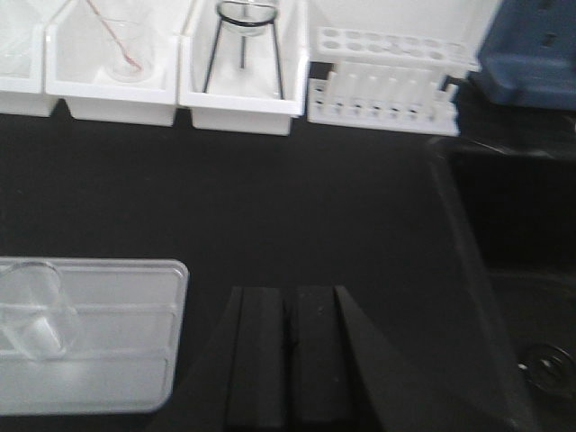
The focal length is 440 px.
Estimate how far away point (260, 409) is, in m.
0.076
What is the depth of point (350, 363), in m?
0.089
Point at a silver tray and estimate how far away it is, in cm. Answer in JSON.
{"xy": [135, 361], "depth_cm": 37.9}
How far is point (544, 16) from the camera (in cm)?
67.3
